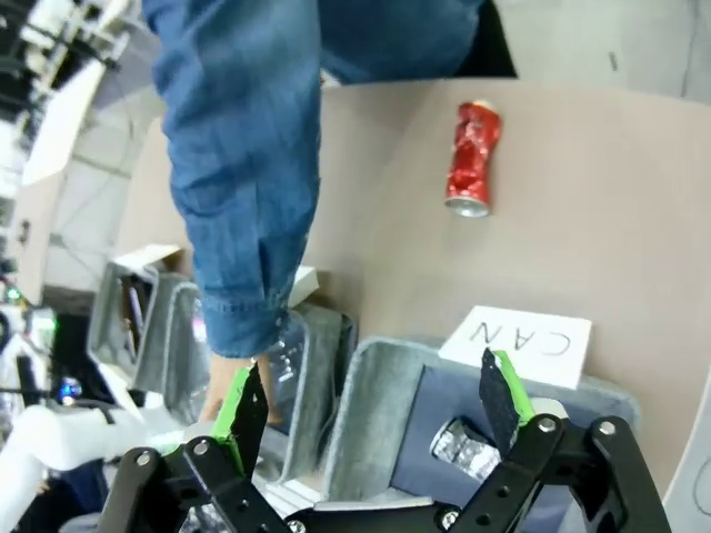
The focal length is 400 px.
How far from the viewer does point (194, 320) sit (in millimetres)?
592

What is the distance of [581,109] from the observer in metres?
0.362

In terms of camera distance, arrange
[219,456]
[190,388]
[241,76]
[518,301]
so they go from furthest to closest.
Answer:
[190,388] > [518,301] > [241,76] > [219,456]

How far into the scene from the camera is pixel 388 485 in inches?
16.73

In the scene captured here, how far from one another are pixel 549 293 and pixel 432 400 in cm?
16.8

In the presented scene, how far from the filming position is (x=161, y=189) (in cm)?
78.9

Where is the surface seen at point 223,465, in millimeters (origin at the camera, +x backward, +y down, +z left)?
(-91, 47, 31)

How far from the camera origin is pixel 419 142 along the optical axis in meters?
0.492

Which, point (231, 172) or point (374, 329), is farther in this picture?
point (374, 329)

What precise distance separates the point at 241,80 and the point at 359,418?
32.8 centimetres

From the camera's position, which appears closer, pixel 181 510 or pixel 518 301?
pixel 181 510

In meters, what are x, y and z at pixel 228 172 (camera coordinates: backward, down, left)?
(-0.287, -0.079, 0.089)

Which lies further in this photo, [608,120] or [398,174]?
[398,174]

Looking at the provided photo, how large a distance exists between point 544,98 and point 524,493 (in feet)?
1.456

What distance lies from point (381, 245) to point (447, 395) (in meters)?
0.200

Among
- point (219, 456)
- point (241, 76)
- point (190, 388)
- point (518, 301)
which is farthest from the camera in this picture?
point (190, 388)

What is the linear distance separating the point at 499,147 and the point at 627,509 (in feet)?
1.401

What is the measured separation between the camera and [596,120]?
0.351 m

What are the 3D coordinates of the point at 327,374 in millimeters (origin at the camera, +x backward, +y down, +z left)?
(-441, 107, 23)

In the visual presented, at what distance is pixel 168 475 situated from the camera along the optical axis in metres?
0.091

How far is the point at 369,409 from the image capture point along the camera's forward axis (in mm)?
408

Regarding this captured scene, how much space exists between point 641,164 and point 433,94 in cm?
27.4

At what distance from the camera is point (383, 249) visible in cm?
50.0
